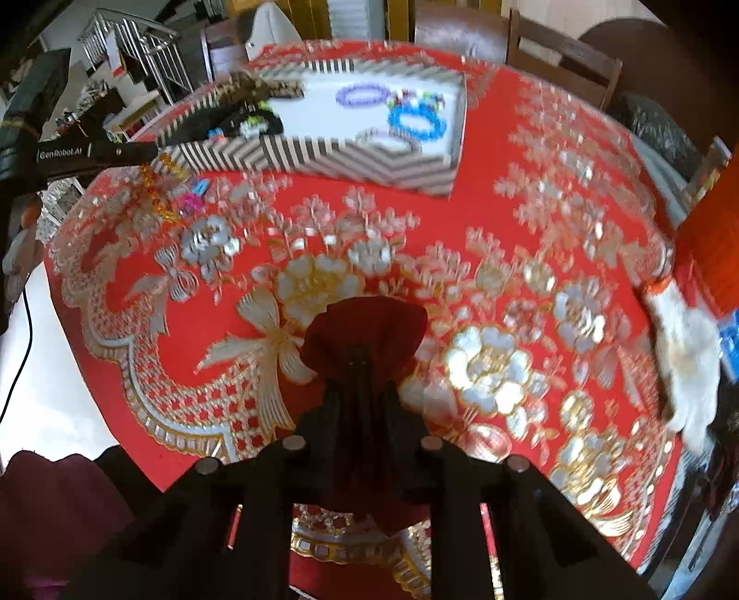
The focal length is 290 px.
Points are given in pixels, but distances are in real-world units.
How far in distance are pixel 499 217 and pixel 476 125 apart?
0.148 m

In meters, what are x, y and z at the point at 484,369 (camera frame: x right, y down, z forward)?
(0.068, 0.029, 0.138)

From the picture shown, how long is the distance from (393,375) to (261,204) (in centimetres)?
16.2

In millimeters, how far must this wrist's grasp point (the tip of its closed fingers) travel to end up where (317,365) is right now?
24

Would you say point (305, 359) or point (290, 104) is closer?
point (305, 359)

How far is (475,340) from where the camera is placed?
0.145m

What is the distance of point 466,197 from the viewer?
0.616 ft

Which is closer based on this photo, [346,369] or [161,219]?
[346,369]

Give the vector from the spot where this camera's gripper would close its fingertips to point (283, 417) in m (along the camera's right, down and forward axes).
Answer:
(-0.039, 0.016, 0.007)

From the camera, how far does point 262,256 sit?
0.581 feet

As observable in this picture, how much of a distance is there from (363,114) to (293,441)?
0.302 meters

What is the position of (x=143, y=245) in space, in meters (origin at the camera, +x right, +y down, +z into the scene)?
(-0.193, -0.064, 0.197)

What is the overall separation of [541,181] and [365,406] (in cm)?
24.5

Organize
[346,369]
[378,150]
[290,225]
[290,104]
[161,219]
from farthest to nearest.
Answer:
[290,104] > [161,219] > [290,225] > [378,150] > [346,369]

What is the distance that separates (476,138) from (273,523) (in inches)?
12.39

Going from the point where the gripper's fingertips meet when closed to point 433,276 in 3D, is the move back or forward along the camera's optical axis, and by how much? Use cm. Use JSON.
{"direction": "forward", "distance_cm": 3.3}

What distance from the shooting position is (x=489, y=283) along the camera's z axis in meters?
0.158

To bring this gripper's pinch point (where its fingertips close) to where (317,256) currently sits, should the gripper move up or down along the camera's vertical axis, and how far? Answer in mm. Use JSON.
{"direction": "up", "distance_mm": 73}

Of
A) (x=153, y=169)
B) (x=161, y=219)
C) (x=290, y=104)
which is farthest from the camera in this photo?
(x=290, y=104)

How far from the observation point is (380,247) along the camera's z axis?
173 mm

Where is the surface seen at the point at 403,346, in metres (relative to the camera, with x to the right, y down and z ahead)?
(0.022, 0.014, 0.129)

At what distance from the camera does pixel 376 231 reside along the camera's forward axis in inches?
7.03

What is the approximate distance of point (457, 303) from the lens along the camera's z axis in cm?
15.4

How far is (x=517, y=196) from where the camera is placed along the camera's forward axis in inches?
7.38

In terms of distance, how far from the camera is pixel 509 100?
27.2 centimetres

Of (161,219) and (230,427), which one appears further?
(161,219)

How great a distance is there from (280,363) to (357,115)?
25.8 cm
